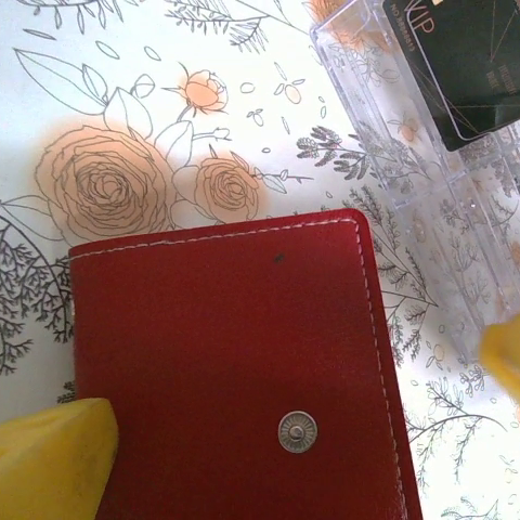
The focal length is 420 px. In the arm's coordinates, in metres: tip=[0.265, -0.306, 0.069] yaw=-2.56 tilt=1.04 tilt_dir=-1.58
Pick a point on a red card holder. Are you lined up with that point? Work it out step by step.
Red card holder: pixel (234, 343)
Going straight down, the gripper lands at: (324, 415)
Gap right in the picture ~ -0.016 m
Gap up in the picture ~ 0.015 m
Picture right, in the arm's axes = (cos(yaw), sin(yaw)) = (cos(-2.56), sin(-2.56)) = (-0.836, -0.549)
Picture up, in the arm's axes = (-sin(yaw), cos(yaw)) = (0.549, -0.836)
Move = gap right * picture right + gap up * picture up = -0.016 * (-0.836, -0.549) + 0.015 * (0.549, -0.836) = (0.022, -0.004) m
Goal = tip + move = (0.265, -0.306) + (0.022, -0.004) = (0.287, -0.310) m
Length of the move = sqrt(0.022**2 + (-0.004)**2) = 0.022 m
Lined up (within 0.02 m)? 0.022 >= 0.02, so no
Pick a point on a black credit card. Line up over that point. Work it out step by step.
Black credit card: pixel (472, 64)
Going straight down, the gripper lands at: (324, 415)
Gap right in the picture ~ 0.099 m
Gap up in the picture ~ 0.162 m
Picture right, in the arm's axes = (cos(yaw), sin(yaw)) = (cos(-2.56), sin(-2.56)) = (-0.836, -0.549)
Picture up, in the arm's axes = (-sin(yaw), cos(yaw)) = (0.549, -0.836)
Move = gap right * picture right + gap up * picture up = 0.099 * (-0.836, -0.549) + 0.162 * (0.549, -0.836) = (0.006, -0.190) m
Goal = tip + move = (0.265, -0.306) + (0.006, -0.190) = (0.271, -0.496) m
Length of the move = sqrt(0.006**2 + (-0.190)**2) = 0.190 m
Lined up to begin with (within 0.02 m)? 0.190 >= 0.02, so no
